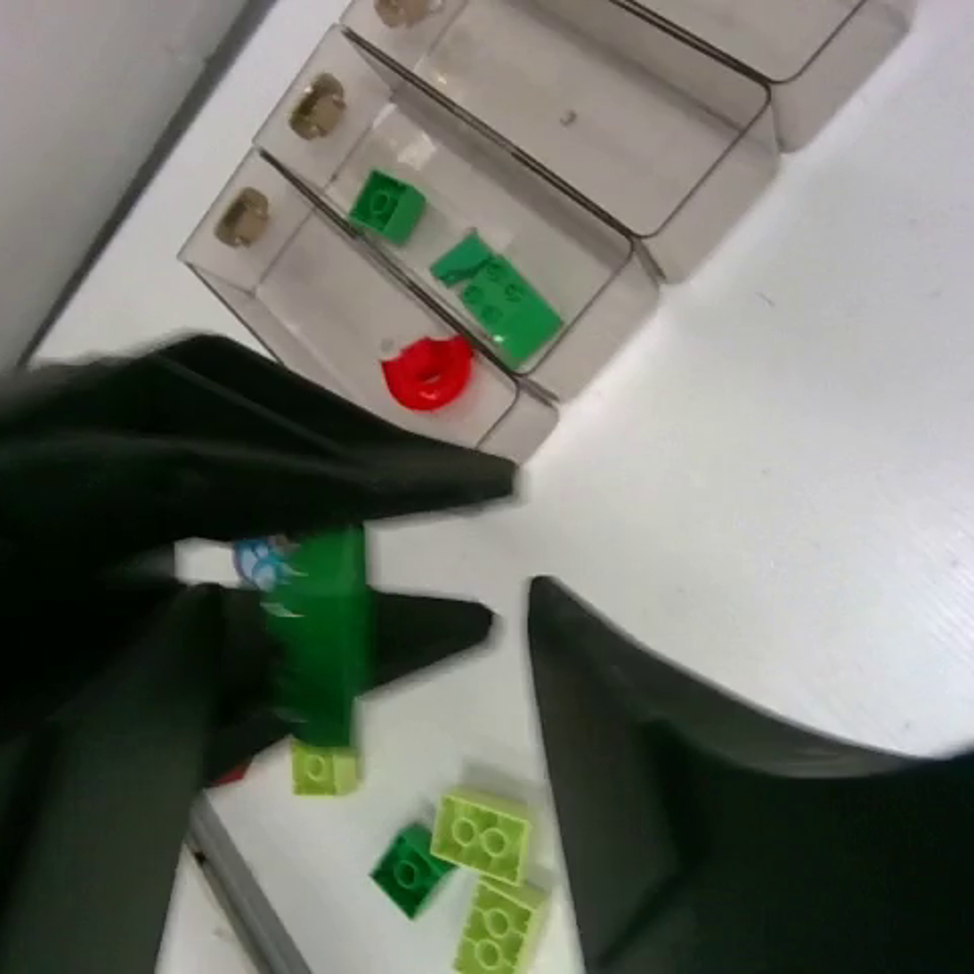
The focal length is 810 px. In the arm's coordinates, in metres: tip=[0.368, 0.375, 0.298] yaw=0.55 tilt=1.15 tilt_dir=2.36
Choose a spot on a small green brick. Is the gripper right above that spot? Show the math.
Small green brick: at (481, 830)
Spot straight below the gripper: (373, 596)
Error right in the image ≈ -0.089 m (measured parallel to the ground, though from here the point appears right of the landing spot)
Error up in the image ≈ -0.091 m
Image right, in the arm's axes = (cos(yaw), sin(yaw)) = (cos(0.55), sin(0.55)) = (0.853, 0.523)
Image up, in the arm's axes = (-sin(yaw), cos(yaw)) = (-0.523, 0.853)
Move = error right × image right + error up × image up = -0.089 × (0.853, 0.523) + (-0.091) × (-0.523, 0.853) = (-0.028, -0.124) m
Target = tip + move = (0.368, 0.375) + (-0.028, -0.124) = (0.340, 0.251) m
Length of the move = √((-0.028)² + (-0.124)²) = 0.127 m
Lined up (within 0.02 m)? 0.127 ≥ 0.02, so no
